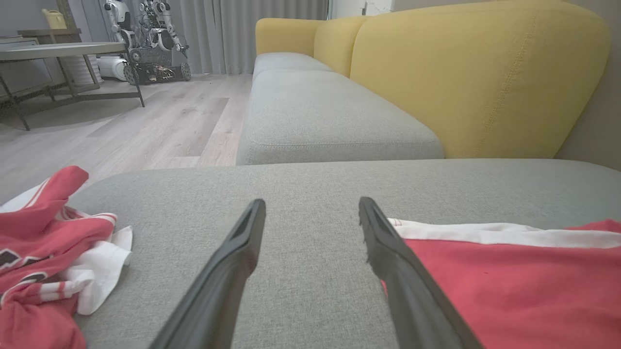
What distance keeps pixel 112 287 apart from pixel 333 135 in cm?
50.9

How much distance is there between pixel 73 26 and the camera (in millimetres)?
2137

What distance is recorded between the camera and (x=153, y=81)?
8.519ft

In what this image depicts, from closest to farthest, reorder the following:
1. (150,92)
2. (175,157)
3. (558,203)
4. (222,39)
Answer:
(558,203) < (175,157) < (150,92) < (222,39)

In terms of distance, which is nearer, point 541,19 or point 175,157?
point 541,19

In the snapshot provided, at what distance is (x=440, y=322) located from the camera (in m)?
0.06

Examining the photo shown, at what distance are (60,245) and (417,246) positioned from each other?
309mm

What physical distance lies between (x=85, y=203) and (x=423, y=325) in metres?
0.40

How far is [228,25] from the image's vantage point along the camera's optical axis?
3049 millimetres

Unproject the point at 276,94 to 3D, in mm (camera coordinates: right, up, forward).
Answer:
(-122, 325, 848)

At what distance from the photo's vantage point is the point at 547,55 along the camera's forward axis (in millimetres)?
490

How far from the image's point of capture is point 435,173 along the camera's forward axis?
38.6cm

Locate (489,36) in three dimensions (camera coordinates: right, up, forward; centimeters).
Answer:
(43.7, 36.5, 55.7)

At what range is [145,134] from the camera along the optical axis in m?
1.40

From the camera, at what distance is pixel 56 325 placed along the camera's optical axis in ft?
0.46

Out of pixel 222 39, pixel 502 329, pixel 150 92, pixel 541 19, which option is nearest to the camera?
pixel 502 329

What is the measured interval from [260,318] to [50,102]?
9.473 feet

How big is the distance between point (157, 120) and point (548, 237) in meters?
1.97

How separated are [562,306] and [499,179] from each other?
246 mm

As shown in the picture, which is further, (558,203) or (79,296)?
(558,203)

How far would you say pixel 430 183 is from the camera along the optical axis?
35.2 cm

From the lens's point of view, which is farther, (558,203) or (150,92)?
(150,92)

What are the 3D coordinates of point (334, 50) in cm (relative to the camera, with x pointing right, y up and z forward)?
(17.7, 100.8, 175.9)
